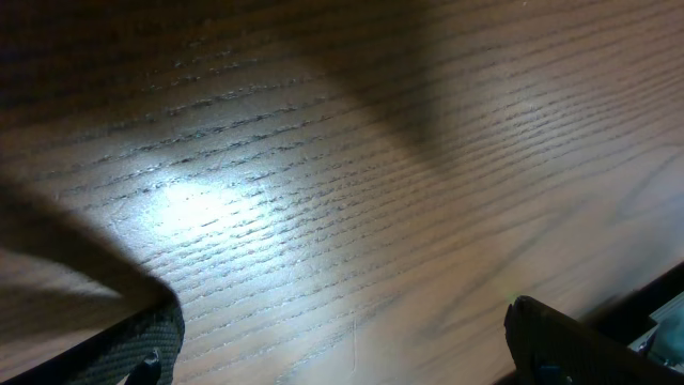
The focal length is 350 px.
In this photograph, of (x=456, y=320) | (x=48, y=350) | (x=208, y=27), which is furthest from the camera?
(x=456, y=320)

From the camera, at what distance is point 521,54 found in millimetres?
105

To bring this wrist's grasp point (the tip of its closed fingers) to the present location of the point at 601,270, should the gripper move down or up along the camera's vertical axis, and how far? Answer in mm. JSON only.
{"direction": "down", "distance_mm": 25}

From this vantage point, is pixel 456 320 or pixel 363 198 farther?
pixel 456 320

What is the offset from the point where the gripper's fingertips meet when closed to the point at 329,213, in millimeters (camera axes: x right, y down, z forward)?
(-4, -28, 8)

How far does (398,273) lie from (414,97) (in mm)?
71

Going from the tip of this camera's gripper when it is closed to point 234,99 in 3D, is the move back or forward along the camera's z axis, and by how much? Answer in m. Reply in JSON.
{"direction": "back", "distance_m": 0.021}

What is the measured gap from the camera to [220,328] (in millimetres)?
109

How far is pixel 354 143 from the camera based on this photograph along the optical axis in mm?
94

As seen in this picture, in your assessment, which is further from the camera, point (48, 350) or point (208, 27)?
point (48, 350)

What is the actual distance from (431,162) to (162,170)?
77 mm

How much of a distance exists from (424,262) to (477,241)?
28mm

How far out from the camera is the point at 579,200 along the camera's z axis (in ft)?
0.58

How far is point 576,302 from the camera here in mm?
276

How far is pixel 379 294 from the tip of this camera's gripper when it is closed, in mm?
47

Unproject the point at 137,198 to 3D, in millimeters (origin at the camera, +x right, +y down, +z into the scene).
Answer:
(-46, 1, 76)

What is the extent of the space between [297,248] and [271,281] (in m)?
0.01

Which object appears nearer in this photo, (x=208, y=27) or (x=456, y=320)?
(x=208, y=27)

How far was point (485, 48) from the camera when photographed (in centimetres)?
9.7

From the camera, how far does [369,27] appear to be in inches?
3.10

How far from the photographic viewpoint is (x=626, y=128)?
6.30 inches

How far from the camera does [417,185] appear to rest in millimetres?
115

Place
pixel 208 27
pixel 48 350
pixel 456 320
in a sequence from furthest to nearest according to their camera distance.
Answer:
pixel 456 320
pixel 48 350
pixel 208 27

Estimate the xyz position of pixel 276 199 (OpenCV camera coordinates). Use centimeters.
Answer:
(-1.8, 0.2, 9.2)

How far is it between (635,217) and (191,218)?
278mm

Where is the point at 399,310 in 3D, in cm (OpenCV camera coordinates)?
(2.4, 5.2, 15.3)

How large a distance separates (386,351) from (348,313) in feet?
0.16
